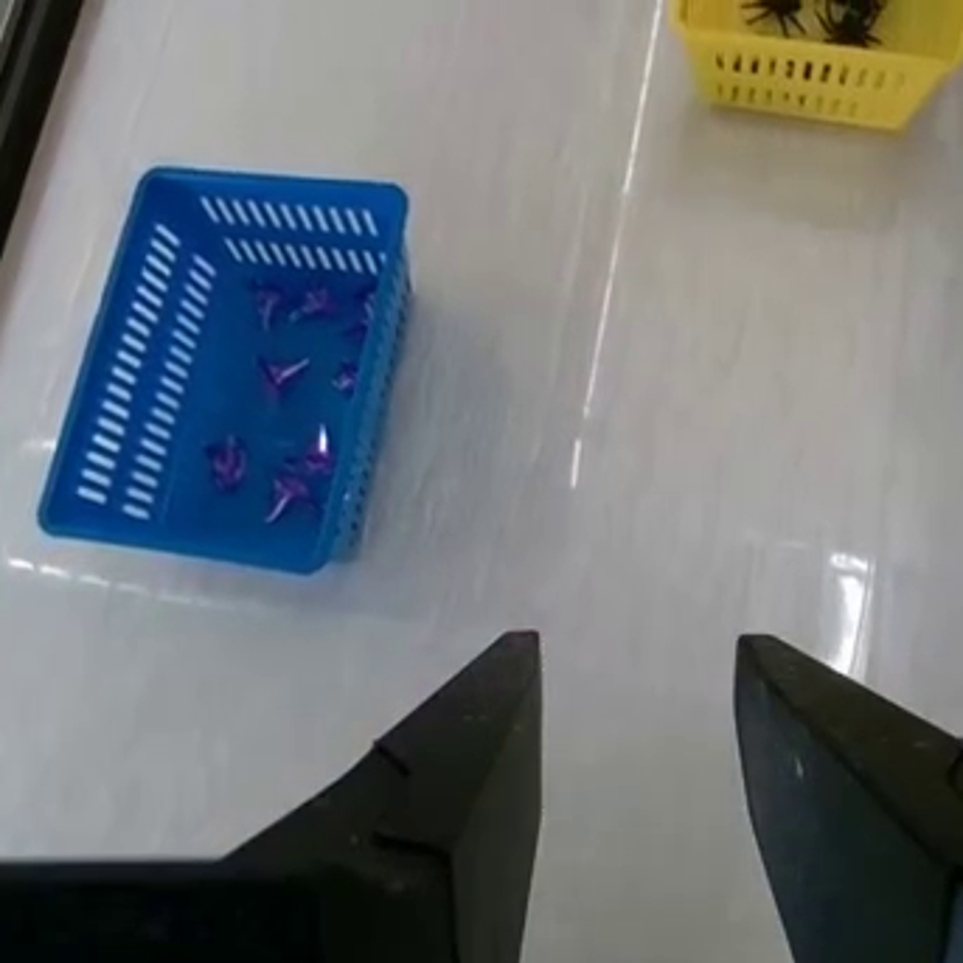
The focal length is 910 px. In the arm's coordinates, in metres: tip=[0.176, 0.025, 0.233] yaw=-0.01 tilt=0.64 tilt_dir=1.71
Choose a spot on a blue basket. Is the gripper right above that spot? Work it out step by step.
Blue basket: at (228, 369)
Going straight down, the gripper lands at: (662, 746)
Error right in the image: about -0.183 m
Error up in the image: about 0.160 m
Image right, in the arm's axes = (cos(yaw), sin(yaw)) = (cos(-0.01), sin(-0.01)) = (1.000, -0.010)
Image up, in the arm's axes = (-sin(yaw), cos(yaw)) = (0.010, 1.000)
Move = error right * image right + error up * image up = -0.183 * (1.000, -0.010) + 0.160 * (0.010, 1.000) = (-0.181, 0.162) m
Goal = tip + move = (0.176, 0.025) + (-0.181, 0.162) = (-0.005, 0.187) m
Distance to move = sqrt((-0.181)^2 + 0.162^2) = 0.243 m
Lined up (within 0.02 m)? 0.243 >= 0.02, so no
